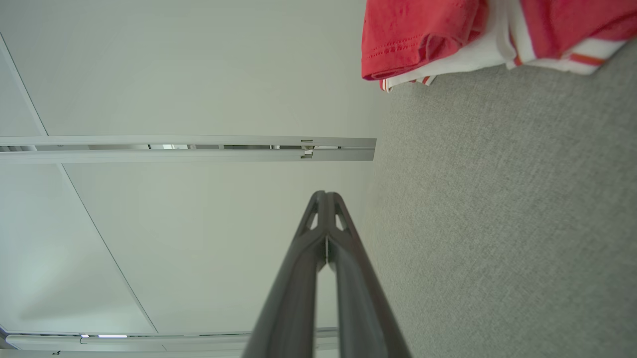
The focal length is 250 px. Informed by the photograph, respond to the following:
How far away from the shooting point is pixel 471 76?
0.175 meters

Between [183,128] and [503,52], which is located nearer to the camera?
[503,52]

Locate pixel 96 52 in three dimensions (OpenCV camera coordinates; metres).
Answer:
(-0.383, -0.219, 0.405)

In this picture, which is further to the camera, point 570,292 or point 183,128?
point 183,128

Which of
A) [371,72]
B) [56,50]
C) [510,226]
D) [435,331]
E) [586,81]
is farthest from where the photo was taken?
[56,50]

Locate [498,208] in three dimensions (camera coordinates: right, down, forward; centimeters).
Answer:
(11.5, 1.9, 15.5)

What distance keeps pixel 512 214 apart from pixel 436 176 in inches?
3.20

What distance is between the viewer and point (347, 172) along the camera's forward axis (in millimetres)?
597

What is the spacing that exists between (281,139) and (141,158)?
0.909 ft

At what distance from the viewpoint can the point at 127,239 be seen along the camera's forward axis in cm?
59.3

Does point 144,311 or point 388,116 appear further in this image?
point 144,311

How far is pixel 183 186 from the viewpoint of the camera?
0.516 meters

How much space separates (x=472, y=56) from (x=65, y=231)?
0.871 metres

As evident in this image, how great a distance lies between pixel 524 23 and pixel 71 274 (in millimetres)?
982

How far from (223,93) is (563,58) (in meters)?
0.447

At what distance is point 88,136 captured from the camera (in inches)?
17.81

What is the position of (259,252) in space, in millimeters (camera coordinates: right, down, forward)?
(-151, 190, 637)

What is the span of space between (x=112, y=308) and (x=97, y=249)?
0.698ft

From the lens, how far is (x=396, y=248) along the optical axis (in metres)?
0.313

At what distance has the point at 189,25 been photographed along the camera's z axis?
40.5 cm

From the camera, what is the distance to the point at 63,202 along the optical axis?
0.563 m

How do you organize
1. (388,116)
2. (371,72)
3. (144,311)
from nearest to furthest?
(371,72) < (388,116) < (144,311)

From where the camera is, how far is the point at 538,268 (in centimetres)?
13.0
